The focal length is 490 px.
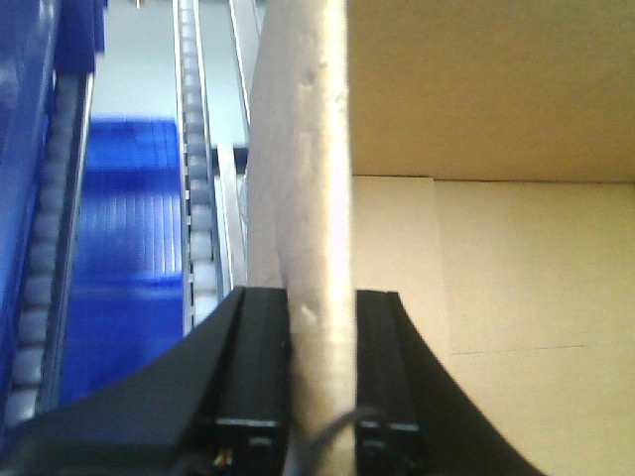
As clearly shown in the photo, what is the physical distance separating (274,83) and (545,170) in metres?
0.278

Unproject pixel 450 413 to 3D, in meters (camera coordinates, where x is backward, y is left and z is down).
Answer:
(-0.076, -0.022, 0.030)

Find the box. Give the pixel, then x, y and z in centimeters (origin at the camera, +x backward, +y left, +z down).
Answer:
[516, 298], at (-35.5, -15.1, 6.0)

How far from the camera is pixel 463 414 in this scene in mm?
76

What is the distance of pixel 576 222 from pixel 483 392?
6.00 inches

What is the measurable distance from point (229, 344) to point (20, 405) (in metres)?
0.377

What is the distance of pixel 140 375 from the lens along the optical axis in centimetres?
7.8

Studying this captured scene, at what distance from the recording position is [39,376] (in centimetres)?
39.8

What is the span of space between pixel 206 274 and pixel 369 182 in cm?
20.9

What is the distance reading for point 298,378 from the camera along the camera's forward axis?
94 mm

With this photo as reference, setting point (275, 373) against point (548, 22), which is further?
point (548, 22)

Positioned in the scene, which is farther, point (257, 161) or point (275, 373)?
point (257, 161)

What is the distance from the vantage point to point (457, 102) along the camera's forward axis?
256mm

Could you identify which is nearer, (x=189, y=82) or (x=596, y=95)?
(x=596, y=95)

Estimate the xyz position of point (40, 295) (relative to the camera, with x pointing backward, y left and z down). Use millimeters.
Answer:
(-435, 234, 69)

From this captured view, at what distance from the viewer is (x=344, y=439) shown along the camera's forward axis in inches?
3.23

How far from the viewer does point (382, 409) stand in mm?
77

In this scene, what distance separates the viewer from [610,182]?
1.301ft
